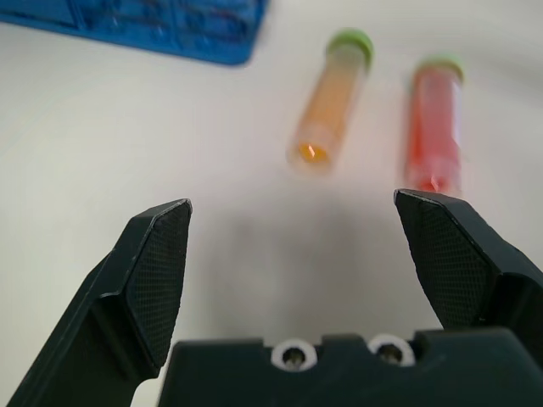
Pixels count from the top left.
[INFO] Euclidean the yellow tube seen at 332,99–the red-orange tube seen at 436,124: 63 mm.
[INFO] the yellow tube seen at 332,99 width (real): 29 mm.
